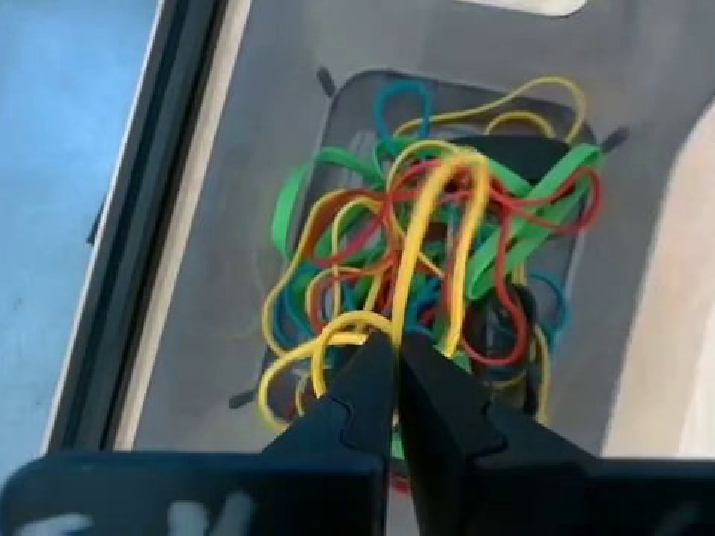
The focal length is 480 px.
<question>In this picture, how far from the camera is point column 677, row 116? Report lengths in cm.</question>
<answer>20.8 cm</answer>
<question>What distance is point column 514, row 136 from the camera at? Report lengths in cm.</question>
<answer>20.0 cm</answer>
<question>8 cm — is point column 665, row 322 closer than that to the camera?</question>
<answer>No</answer>
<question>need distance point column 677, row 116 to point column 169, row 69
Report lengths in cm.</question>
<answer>23.0 cm</answer>
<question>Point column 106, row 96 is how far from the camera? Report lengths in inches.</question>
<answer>45.2 in</answer>
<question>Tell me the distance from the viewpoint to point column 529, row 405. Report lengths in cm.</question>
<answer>19.2 cm</answer>
